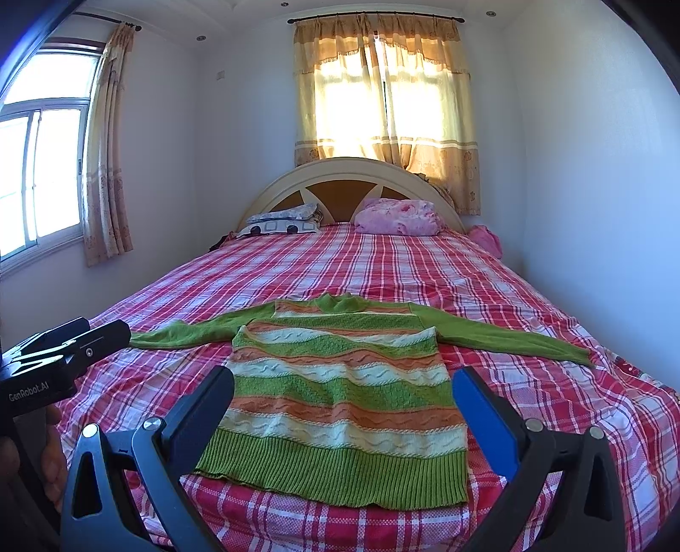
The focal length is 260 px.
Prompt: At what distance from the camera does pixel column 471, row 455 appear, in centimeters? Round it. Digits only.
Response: 26

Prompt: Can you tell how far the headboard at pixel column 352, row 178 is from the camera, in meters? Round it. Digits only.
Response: 1.92

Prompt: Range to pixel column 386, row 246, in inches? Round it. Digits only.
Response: 52

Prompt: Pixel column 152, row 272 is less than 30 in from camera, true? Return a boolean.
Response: false

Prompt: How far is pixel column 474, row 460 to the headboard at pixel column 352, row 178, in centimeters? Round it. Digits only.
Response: 200

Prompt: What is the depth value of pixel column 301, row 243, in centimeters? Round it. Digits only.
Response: 146

